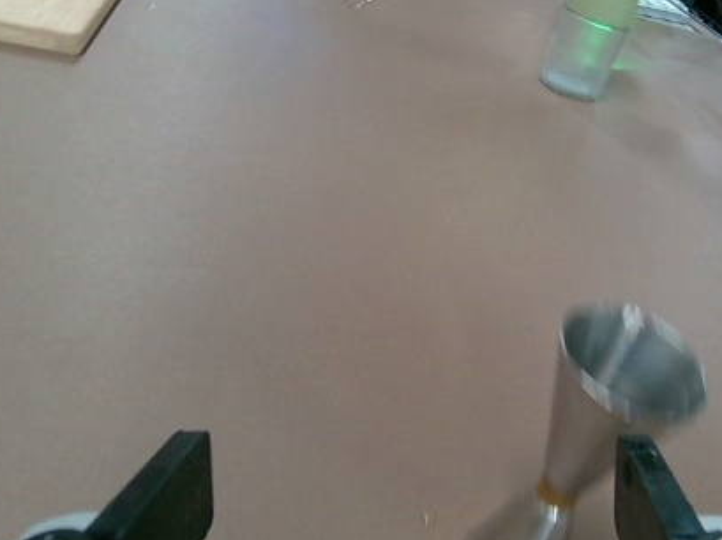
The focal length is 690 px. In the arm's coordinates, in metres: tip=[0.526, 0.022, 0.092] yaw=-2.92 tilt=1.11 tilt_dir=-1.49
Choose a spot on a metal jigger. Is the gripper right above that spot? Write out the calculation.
Metal jigger: at (627, 373)
Where the gripper would land: below the image
Offset right in the image ≈ 0.067 m
Offset up in the image ≈ 0.044 m
Image right, in the arm's axes = (cos(yaw), sin(yaw)) = (cos(-2.92), sin(-2.92)) = (-0.976, -0.220)
Image up, in the arm's axes = (-sin(yaw), cos(yaw)) = (0.220, -0.976)
Move = offset right * image right + offset up * image up = 0.067 * (-0.976, -0.220) + 0.044 * (0.220, -0.976) = (-0.056, -0.058) m
Goal = tip + move = (0.526, 0.022) + (-0.056, -0.058) = (0.470, -0.036) m
Length of the move = sqrt((-0.056)^2 + (-0.058)^2) = 0.081 m
Lined up (within 0.02 m)? 0.081 >= 0.02, so no
